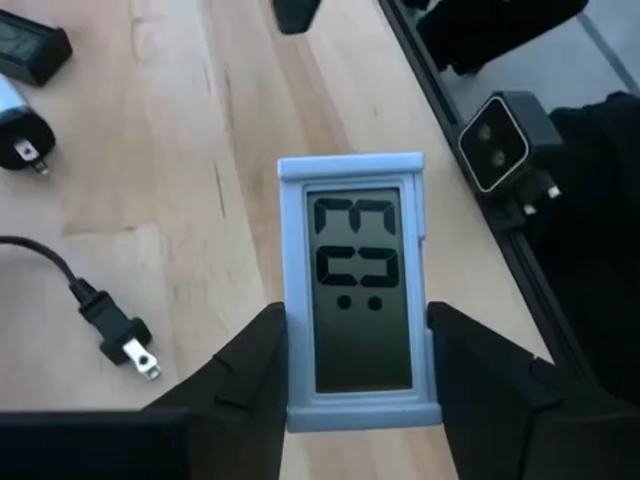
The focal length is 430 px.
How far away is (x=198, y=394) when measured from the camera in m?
0.062

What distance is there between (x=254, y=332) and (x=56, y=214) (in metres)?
0.173

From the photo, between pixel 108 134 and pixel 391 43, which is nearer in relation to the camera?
pixel 108 134

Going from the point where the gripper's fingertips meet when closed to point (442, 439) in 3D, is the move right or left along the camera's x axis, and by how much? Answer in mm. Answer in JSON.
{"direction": "right", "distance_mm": 45}

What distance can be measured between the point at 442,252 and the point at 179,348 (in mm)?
148

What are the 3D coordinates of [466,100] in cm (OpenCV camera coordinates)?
(52.8, -50.3, 155.5)

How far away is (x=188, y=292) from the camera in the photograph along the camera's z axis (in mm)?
206

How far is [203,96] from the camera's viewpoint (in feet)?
0.862

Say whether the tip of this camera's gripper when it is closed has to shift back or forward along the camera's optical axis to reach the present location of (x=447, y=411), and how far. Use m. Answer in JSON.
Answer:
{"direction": "back", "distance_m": 0.021}

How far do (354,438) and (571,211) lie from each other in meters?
0.524

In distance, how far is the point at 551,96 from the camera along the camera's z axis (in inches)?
65.72

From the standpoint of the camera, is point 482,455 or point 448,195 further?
point 448,195

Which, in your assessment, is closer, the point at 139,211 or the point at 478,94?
the point at 139,211

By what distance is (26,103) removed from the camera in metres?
0.205

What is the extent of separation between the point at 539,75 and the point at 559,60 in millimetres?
179

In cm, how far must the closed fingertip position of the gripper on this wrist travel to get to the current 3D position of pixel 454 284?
14.2

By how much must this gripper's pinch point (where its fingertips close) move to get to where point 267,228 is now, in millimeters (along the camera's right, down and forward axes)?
(-39, -26, 121)

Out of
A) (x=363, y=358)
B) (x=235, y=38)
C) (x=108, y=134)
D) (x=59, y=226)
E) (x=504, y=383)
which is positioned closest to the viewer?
(x=504, y=383)

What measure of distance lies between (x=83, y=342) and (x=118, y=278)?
0.105 feet

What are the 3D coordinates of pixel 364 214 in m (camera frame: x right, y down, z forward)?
(0.010, -0.006, 0.099)

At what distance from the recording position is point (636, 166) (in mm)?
570

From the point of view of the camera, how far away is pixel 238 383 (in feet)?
0.214

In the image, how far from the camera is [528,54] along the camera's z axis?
1.775 meters

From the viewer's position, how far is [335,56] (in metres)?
0.302

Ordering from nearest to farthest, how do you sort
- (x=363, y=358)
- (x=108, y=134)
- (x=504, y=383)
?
1. (x=504, y=383)
2. (x=363, y=358)
3. (x=108, y=134)

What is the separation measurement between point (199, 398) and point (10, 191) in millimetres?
209

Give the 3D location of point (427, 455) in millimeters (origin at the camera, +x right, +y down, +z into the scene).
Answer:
(49, 97, 193)
